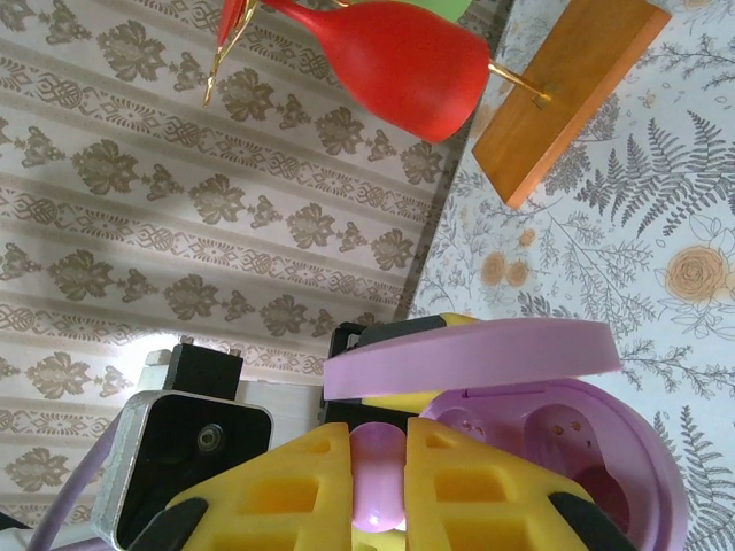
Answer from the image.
**What's the range from the camera to the spot at pixel (510, 260)? [cm]**
Around 48.8 cm.

**Taking depth into account, what's the distance between the spot at pixel (510, 260) and the spot at pixel (636, 535)? [cm]**
Around 43.6 cm.

**Say how far the spot at pixel (589, 191) is from the spot at pixel (308, 180). [cm]**
Around 37.6 cm.

